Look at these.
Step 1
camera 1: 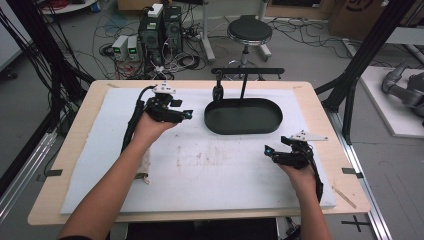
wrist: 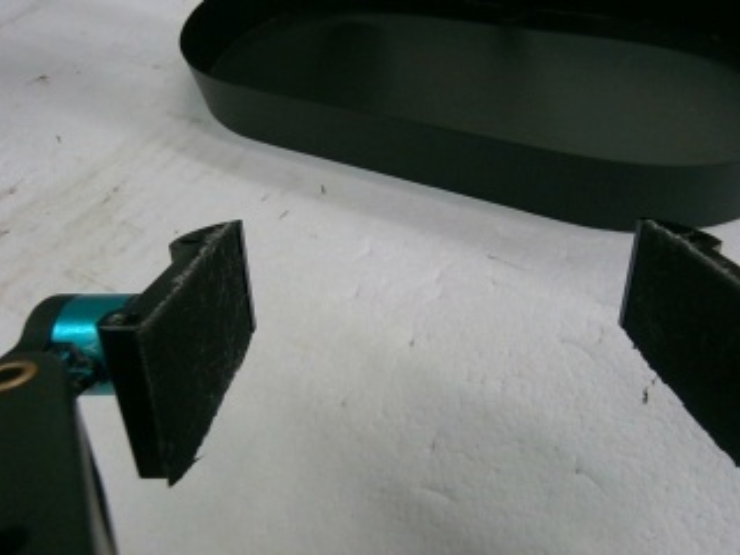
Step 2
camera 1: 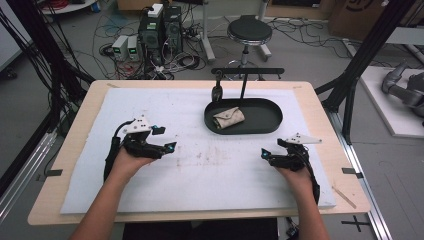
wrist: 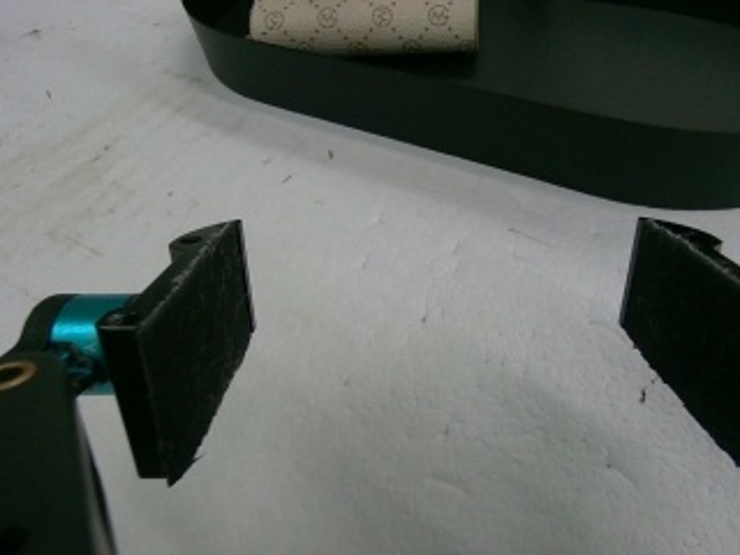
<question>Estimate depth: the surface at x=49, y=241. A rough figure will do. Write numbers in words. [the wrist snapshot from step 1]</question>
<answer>two hundred fifteen millimetres</answer>
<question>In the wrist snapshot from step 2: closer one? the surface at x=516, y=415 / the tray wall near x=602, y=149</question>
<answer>the surface at x=516, y=415</answer>
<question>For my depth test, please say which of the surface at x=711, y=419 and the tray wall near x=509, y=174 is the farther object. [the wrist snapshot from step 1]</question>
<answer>the tray wall near x=509, y=174</answer>
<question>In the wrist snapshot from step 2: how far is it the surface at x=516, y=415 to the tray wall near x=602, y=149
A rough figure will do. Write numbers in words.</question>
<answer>eighty-five millimetres</answer>
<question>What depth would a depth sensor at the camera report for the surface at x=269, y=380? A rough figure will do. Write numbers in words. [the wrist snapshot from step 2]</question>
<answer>one hundred thirty-five millimetres</answer>
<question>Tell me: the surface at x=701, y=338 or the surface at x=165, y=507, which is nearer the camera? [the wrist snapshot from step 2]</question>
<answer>the surface at x=701, y=338</answer>
